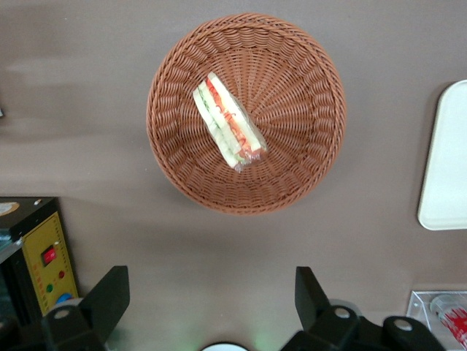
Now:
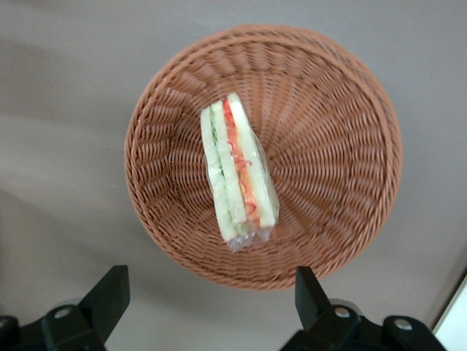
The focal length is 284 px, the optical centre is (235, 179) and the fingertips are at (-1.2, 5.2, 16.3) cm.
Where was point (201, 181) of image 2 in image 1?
[207, 145]
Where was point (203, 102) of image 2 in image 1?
[192, 86]
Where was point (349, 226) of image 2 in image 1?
[323, 144]
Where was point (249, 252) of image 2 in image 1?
[258, 188]
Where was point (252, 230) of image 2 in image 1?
[247, 155]
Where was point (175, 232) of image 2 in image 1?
[200, 187]
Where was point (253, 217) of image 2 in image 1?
[246, 146]
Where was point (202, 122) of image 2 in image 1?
[195, 99]
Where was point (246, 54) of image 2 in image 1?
[211, 42]
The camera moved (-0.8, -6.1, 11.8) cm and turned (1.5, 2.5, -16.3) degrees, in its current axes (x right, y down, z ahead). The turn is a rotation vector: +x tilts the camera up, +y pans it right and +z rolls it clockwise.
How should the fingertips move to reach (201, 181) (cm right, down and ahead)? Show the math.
In image 1: (207, 145)
Lens distortion: small
With the camera's turn undone = (207, 145) rotated by (-1.5, -2.5, 16.3) degrees = (204, 144)
Disparity in y = 144 - 181 = -37 px
Pixels from centre = 144 - 179 = -35 px
Depth = (focal length × move down - pixels from centre × move ahead) / disparity = (284 × (-6.1) - (-35) × 11.8) / (-37) = (-1732.4 - (-413)) / (-37) = -1319.4 / (-37) = 35.7 cm
Right of the camera = (x - centre x) × depth / focal length = (201 - 235) × 35.7 / 284 = -4.3 cm
Down from the camera = (y - centre y) × depth / focal length = (181 - 179) × 35.7 / 284 = 0.3 cm
Offset = (right, down, depth) - fingertips = (-4.3, 0.3, 35.7) - (-1.2, 5.2, 16.3) = (-3.1, -4.9, 19.4) cm
Between the fingers? no
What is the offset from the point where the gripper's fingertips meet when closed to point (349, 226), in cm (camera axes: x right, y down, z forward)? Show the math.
In image 1: (323, 144)
Lens distortion: small
With the camera's turn undone = (323, 144) rotated by (-1.5, -2.5, 16.3) degrees = (315, 176)
Disparity in y = 176 - 226 = -50 px
Pixels from centre = 176 - 179 = -3 px
Depth = (focal length × move down - pixels from centre × move ahead) / disparity = (284 × (-6.1) - (-3) × 11.8) / (-50) = (-1732.4 - (-35.4)) / (-50) = -1697 / (-50) = 33.9 cm
Right of the camera = (x - centre x) × depth / focal length = (349 - 235) × 33.9 / 284 = 13.6 cm
Down from the camera = (y - centre y) × depth / focal length = (226 - 179) × 33.9 / 284 = 5.6 cm
Offset = (right, down, depth) - fingertips = (13.6, 5.6, 33.9) - (-1.2, 5.2, 16.3) = (14.8, 0.4, 17.6) cm
Between the fingers? no
